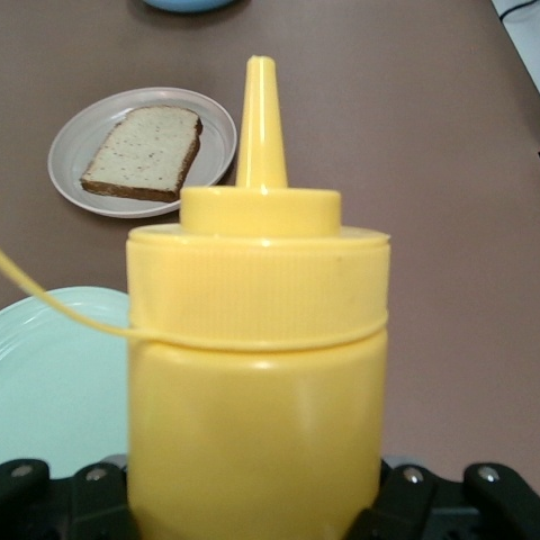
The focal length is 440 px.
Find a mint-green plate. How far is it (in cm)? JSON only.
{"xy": [18, 394], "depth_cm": 33.5}
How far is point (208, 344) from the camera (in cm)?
8.0
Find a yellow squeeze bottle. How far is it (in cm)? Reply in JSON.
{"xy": [258, 370], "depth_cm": 8.0}
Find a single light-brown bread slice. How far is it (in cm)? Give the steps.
Location: (145, 150)
Endpoints: (100, 146), (195, 157)
Size in pixels = √((195 - 100)² + (157 - 146)²) = 96 px
True size ≈ 10.9 cm
Distance = focal length · true size / size in pixels = 440 · 10.9 / 96 = 50.0 cm
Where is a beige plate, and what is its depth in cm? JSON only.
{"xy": [73, 156], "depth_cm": 46.8}
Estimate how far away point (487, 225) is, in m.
0.438
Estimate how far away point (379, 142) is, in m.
0.506
